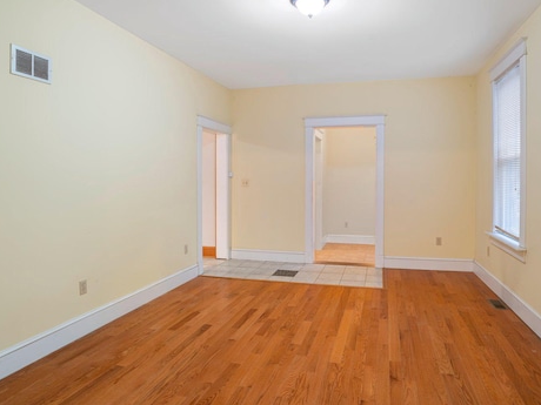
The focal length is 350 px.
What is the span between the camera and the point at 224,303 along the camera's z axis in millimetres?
3607

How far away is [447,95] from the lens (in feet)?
14.7

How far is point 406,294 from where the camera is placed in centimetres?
375

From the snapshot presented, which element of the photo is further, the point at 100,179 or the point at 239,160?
the point at 239,160

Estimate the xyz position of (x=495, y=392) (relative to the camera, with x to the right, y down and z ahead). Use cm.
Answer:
(131, 110, 196)

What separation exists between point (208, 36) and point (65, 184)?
6.11 ft

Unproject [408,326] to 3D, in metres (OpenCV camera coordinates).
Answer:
(1.18, 1.06, 2.91)

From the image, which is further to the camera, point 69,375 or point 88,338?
point 88,338

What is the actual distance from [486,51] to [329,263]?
3.38m

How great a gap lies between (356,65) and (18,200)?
3.58 m

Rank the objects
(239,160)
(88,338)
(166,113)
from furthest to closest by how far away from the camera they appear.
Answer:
(239,160), (166,113), (88,338)

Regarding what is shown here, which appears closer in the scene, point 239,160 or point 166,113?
point 166,113

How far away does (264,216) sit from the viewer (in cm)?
533

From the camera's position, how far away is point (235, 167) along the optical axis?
5.41m

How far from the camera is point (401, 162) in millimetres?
4708

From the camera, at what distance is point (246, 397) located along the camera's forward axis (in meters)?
2.04

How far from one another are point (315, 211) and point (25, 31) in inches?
168

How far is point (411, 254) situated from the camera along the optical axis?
187 inches

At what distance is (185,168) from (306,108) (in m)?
2.00

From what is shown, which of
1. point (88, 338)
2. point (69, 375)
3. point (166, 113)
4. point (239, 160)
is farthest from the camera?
point (239, 160)

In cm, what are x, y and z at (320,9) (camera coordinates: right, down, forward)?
(40, -153, 265)

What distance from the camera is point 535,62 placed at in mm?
2616

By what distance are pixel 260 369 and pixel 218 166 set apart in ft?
11.8
